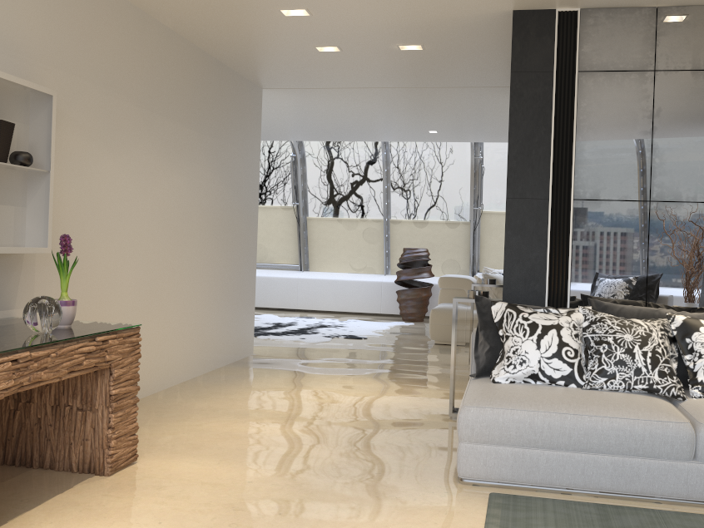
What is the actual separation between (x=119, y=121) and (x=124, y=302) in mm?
1286

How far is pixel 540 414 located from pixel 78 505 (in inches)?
88.3

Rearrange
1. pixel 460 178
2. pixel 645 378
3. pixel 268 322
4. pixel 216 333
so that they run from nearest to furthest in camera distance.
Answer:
pixel 645 378
pixel 216 333
pixel 268 322
pixel 460 178

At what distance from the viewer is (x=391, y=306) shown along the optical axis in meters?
13.0

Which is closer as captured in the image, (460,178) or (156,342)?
(156,342)

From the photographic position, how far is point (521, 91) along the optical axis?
508 centimetres

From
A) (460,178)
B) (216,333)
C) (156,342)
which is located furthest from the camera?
(460,178)

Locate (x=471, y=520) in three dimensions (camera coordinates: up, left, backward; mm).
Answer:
(-1155, -537, -3331)

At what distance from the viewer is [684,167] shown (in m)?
4.86

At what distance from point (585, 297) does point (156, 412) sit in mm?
3084

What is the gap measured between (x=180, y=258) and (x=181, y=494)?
9.72ft

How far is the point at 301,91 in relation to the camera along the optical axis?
317 inches

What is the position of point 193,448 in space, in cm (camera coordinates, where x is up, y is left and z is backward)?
(-108, 93, -436)

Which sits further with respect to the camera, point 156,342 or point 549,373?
point 156,342

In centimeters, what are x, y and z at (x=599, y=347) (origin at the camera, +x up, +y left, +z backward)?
(-48, -142, -422)

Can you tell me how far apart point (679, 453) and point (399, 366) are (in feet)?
13.7

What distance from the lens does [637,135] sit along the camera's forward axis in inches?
194

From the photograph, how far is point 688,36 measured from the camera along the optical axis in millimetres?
4838

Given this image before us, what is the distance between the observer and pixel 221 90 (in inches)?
273

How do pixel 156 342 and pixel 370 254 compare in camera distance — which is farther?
pixel 370 254

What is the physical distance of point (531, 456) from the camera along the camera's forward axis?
374 centimetres

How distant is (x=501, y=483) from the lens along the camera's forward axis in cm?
380

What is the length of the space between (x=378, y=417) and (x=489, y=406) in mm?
1604
